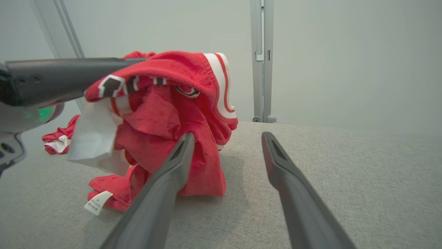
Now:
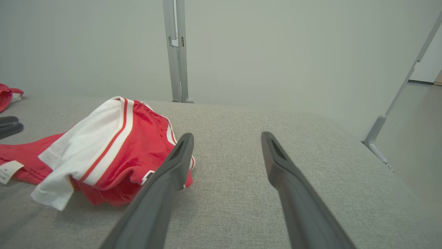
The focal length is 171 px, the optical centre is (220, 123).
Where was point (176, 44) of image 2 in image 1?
[261, 58]
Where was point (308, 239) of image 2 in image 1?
on the gripper
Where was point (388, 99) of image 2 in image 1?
out of view
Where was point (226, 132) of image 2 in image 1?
[357, 174]
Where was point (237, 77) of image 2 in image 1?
[335, 90]
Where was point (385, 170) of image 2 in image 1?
out of view
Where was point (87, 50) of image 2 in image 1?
hidden
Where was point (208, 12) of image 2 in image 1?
[301, 18]
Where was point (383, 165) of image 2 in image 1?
out of view
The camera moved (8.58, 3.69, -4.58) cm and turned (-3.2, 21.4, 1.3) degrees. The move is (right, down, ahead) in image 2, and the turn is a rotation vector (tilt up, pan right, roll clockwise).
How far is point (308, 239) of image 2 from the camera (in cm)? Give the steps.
Match in image 1: it moves with the camera, so can't triangulate
Estimated depth: about 5.4 cm
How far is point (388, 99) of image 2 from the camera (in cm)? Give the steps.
Match in image 1: out of view, so can't triangulate
Estimated depth: about 76.2 cm
